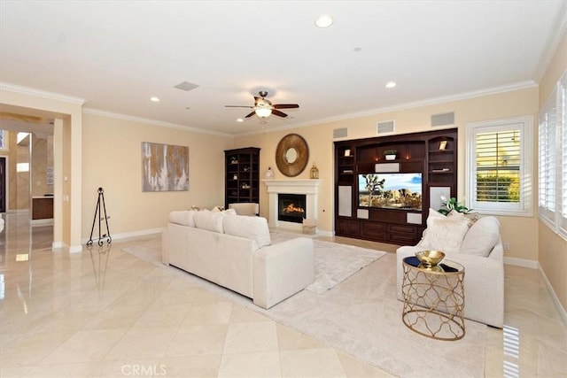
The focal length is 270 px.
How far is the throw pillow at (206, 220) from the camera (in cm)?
354.3
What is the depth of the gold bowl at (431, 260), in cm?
242.2
